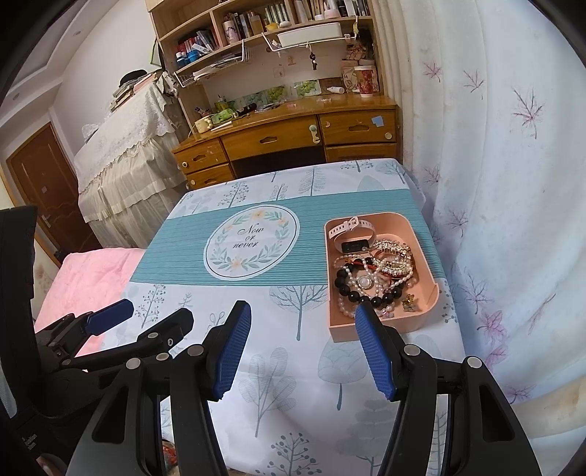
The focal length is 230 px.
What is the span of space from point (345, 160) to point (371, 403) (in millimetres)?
1004

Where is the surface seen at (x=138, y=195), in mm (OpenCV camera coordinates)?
(-1100, -380, 1182)

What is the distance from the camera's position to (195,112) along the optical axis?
3.811ft

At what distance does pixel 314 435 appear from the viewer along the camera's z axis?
189 mm

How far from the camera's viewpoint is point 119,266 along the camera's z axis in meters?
0.75

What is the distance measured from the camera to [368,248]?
341mm

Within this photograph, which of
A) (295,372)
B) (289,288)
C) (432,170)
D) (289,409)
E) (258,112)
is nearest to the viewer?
(289,409)

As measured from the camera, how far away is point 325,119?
0.86 m

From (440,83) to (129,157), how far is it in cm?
166.3

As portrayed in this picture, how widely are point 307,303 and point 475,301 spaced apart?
1.188ft

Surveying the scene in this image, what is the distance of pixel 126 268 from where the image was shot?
72.4 cm

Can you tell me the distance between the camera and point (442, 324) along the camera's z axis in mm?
239

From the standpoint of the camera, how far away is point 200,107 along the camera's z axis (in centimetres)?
119.4

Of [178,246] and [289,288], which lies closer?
[289,288]

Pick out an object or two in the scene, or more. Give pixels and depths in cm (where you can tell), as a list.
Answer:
- pale pink watch (351, 226): 31.5 cm
- black bead bracelet (366, 293)
- pink tray (425, 297): 26.5 cm
- curtain (513, 183)

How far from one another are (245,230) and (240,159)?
0.78 metres

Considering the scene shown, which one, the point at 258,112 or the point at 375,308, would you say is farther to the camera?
the point at 258,112

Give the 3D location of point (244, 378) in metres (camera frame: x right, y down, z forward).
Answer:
(-0.075, 0.165, 0.253)
